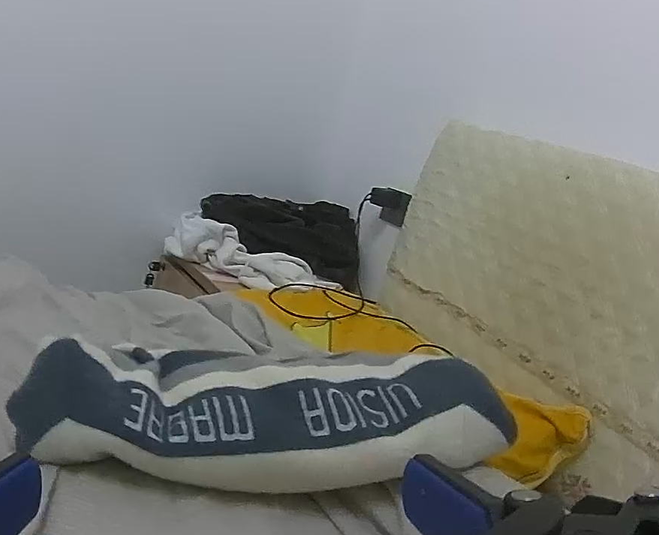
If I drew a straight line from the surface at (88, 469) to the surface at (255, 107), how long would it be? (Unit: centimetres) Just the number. 115
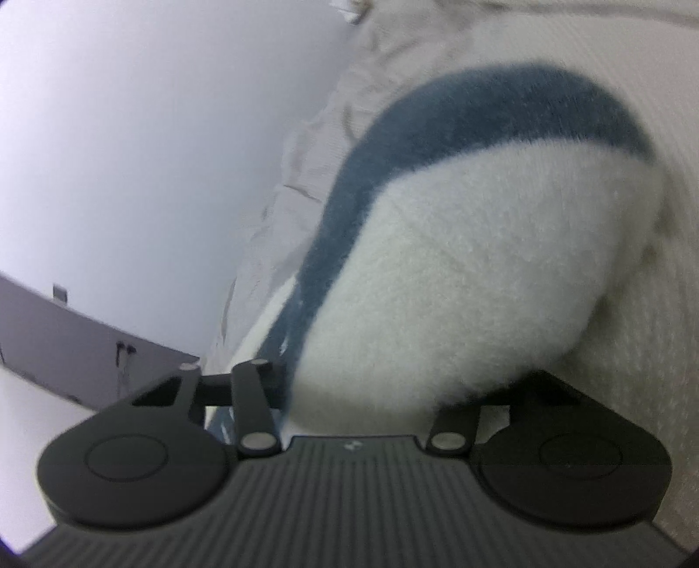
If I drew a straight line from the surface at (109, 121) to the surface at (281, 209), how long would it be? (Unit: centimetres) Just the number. 91
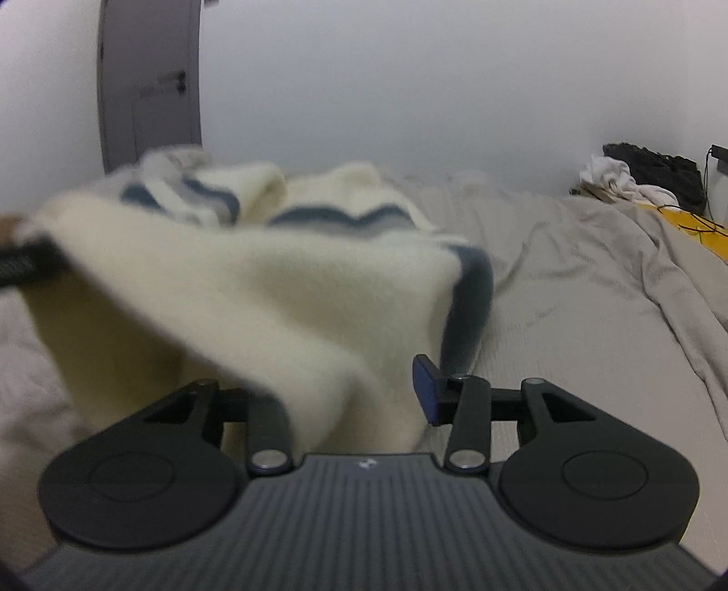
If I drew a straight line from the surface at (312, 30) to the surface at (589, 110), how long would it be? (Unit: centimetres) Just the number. 110
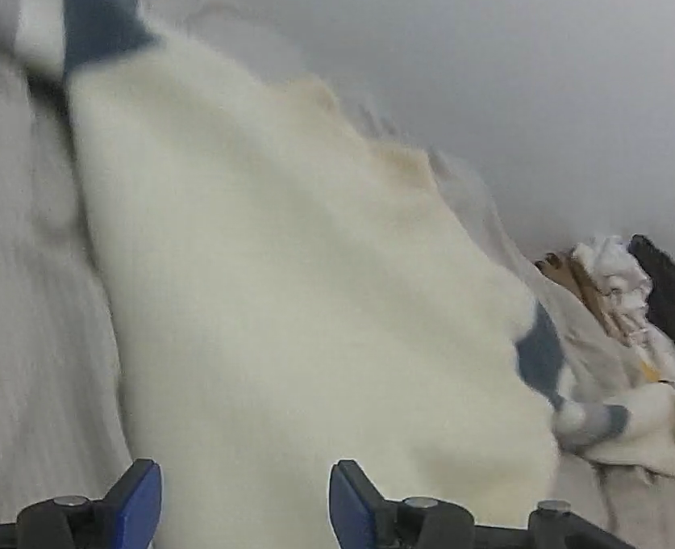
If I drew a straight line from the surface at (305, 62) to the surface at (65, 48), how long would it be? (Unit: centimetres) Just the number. 49
